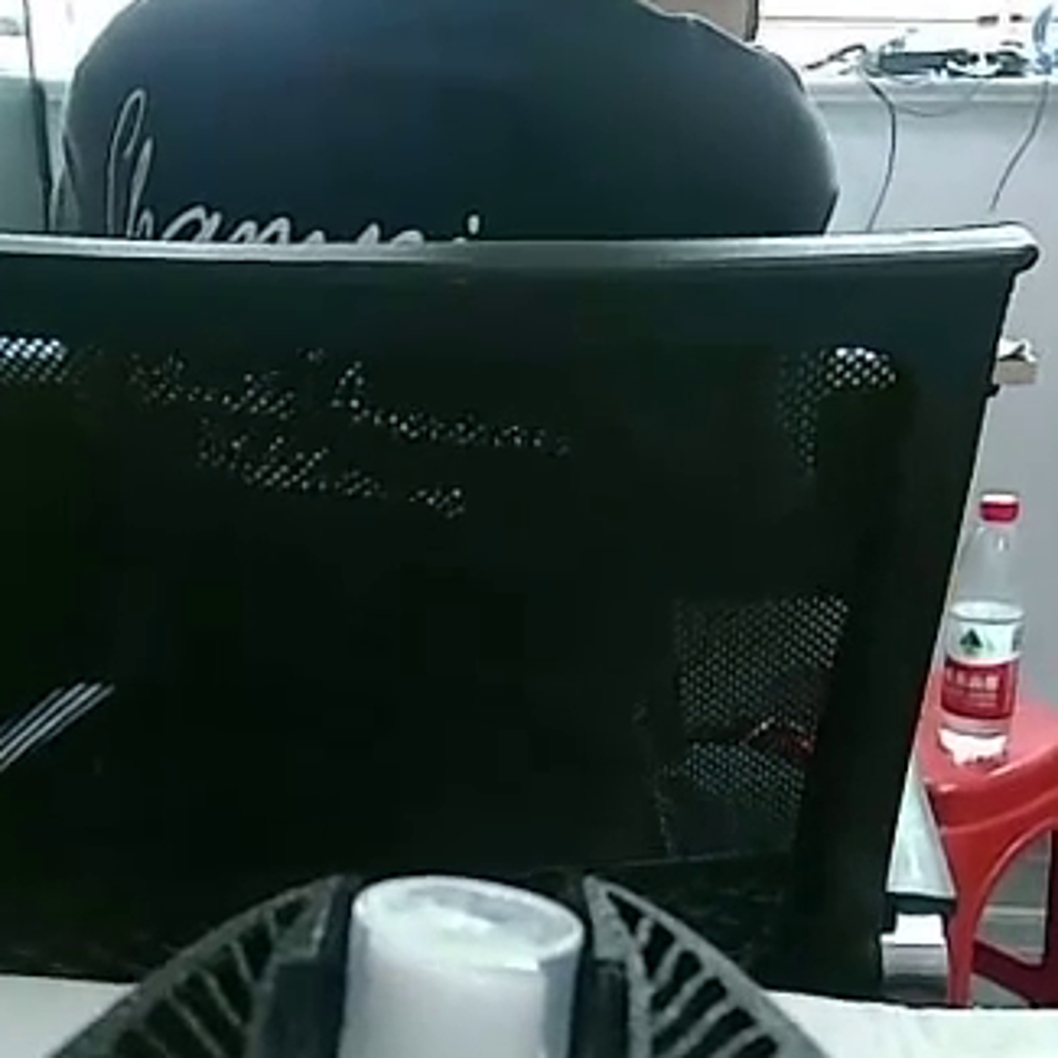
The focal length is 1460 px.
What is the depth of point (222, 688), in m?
0.549
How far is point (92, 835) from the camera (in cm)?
60.1
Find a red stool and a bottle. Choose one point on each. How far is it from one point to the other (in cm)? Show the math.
Red stool: pixel (994, 805), depth ≈ 109.6 cm
Bottle: pixel (981, 629), depth ≈ 109.5 cm
Offset across the image ≈ 13.2 cm
Depth offset = 109.6 - 109.5 = 0.1 cm
Straight-line distance = √(offset across the image² + depth offset²) = √(13.2² + 0.1²) = 13.2 cm
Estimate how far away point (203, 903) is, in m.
0.614
